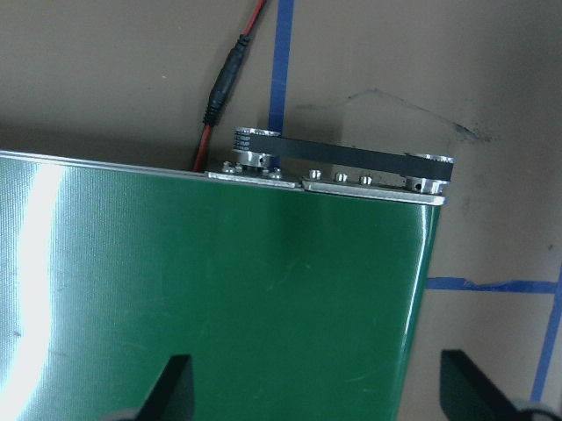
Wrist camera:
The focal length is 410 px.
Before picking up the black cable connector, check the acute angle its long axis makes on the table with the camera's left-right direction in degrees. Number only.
66

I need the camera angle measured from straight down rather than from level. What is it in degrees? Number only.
13

